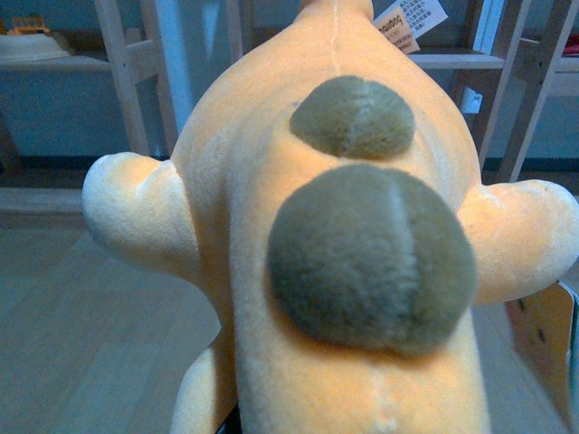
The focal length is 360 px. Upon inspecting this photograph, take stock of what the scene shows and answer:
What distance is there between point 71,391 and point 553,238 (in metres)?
0.793

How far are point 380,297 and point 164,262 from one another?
0.286ft

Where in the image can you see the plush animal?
(235,226)

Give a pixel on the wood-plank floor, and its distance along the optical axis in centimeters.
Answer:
(81, 343), 74.7 centimeters

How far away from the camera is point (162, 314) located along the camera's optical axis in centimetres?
81.2

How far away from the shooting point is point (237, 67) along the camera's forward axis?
12.3 cm

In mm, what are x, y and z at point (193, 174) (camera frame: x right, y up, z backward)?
(-29, 14, -108)

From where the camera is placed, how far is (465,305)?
0.161 feet

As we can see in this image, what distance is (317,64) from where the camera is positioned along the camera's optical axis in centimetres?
10.8

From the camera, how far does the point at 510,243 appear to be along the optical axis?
10.8 centimetres

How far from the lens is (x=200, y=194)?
0.105 metres

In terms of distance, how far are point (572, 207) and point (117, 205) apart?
14.2 centimetres

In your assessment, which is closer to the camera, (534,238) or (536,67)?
(534,238)

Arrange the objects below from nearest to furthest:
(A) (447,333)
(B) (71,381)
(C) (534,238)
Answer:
(A) (447,333) < (C) (534,238) < (B) (71,381)

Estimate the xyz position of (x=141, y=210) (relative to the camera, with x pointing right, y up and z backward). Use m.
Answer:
(-0.046, 0.003, -0.111)

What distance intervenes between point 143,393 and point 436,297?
2.419 ft

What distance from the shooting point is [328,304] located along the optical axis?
4.7 centimetres

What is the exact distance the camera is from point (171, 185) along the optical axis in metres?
0.112

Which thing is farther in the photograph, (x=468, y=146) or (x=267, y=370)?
(x=468, y=146)
